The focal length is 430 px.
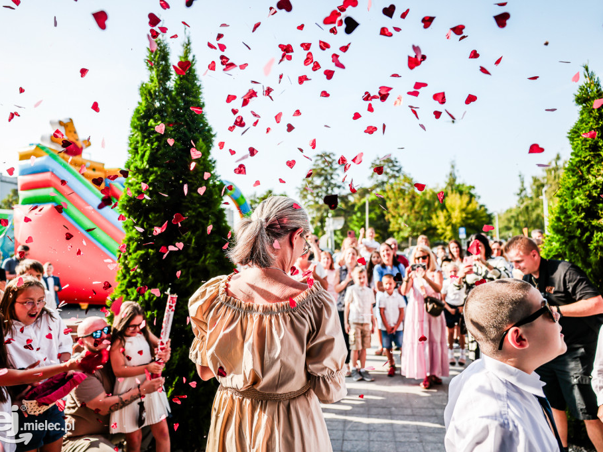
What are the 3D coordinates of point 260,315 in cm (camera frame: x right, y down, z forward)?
(-20, 44, 209)

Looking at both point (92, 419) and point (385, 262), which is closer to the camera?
point (92, 419)

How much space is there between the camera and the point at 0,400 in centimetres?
281

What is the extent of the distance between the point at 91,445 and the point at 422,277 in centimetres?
485

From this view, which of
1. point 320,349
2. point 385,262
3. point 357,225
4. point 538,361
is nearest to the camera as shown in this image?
point 538,361

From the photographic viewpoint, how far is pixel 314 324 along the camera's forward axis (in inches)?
81.6

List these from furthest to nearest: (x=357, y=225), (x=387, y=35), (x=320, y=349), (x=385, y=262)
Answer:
(x=357, y=225)
(x=385, y=262)
(x=387, y=35)
(x=320, y=349)

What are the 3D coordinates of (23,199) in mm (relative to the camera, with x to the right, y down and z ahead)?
(-7909, -764, 12166)

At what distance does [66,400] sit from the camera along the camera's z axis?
11.9 ft

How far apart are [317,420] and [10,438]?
81.2 inches

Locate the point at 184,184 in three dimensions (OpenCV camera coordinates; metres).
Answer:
(-1.23, -0.43, 4.48)

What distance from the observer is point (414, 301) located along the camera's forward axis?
663cm

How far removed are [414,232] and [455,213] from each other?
664 cm

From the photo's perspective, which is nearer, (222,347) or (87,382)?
(222,347)

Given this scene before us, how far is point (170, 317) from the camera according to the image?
3.44 meters

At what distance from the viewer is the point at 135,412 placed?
3.59 meters

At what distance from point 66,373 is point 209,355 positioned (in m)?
1.56

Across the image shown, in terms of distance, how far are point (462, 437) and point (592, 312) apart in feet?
9.06

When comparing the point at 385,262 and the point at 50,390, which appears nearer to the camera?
the point at 50,390

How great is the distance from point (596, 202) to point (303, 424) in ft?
12.8

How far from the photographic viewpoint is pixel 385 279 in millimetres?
7489

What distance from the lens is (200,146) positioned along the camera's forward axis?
4491 mm

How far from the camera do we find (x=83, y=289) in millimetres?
12909
